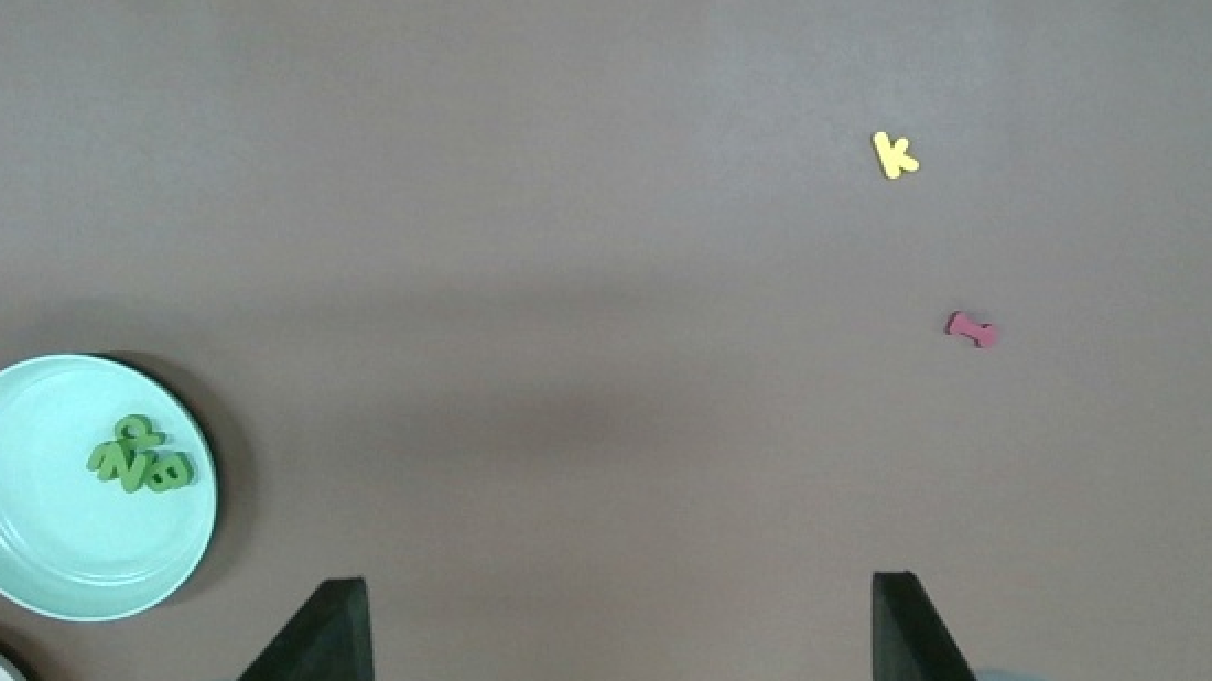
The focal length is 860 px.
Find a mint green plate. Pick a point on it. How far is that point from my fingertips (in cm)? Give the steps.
Where the fingertips would meet: pixel (622, 587), depth ~ 16.4 cm
Mint green plate: pixel (84, 549), depth ~ 63.3 cm
Ahead = object depth - fingertip depth = 63.3 - 16.4 = 46.9 cm
Right of the fingertips ~ -43.5 cm
Down from the fingertips ~ 14.5 cm
Distance = sqrt(ahead**2 + right**2 + down**2) = sqrt(46.9**2 + (-43.5)**2 + 14.5**2) = 65.6 cm
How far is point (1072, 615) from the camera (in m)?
0.632
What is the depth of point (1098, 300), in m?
0.604
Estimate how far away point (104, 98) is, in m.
0.601
